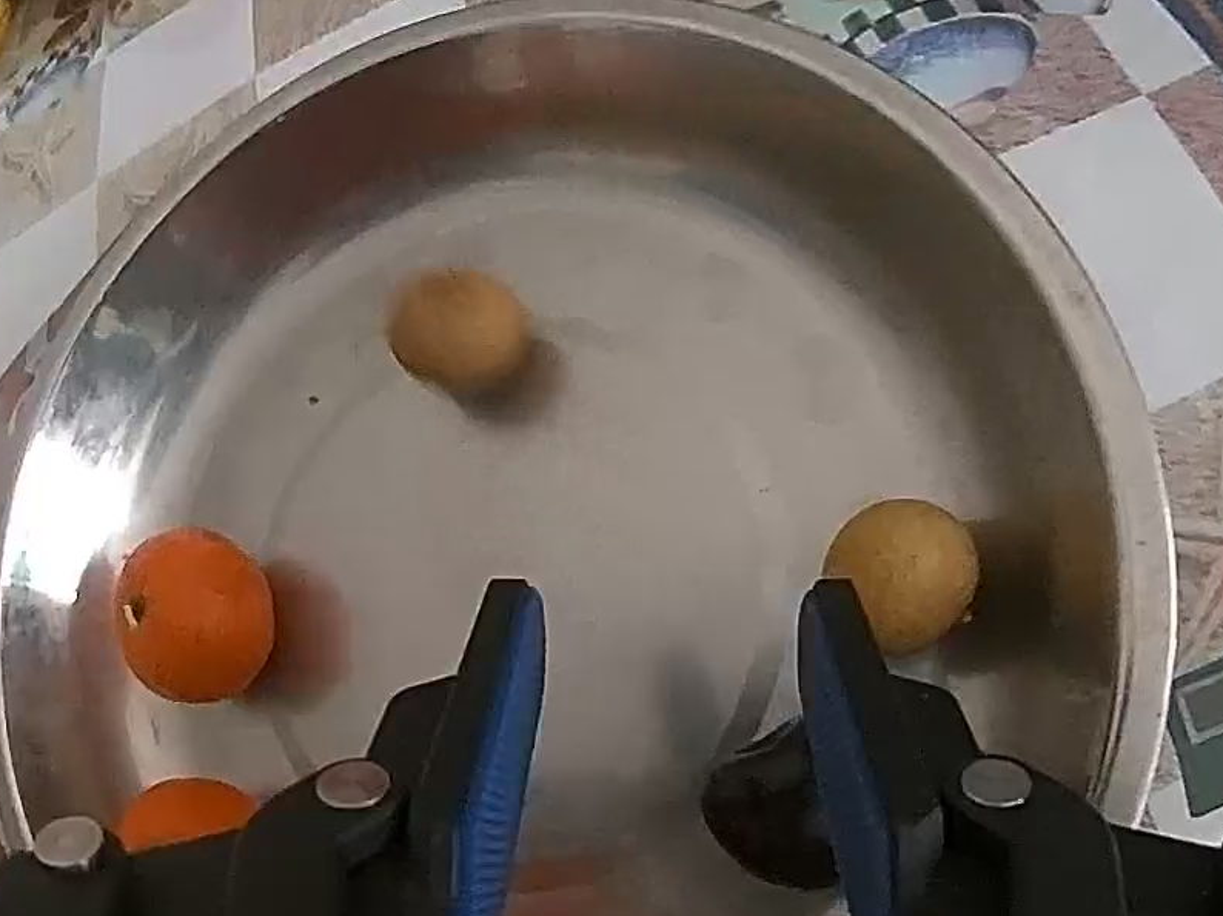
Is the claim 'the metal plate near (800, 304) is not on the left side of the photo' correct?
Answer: yes
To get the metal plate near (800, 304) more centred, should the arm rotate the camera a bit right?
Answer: yes
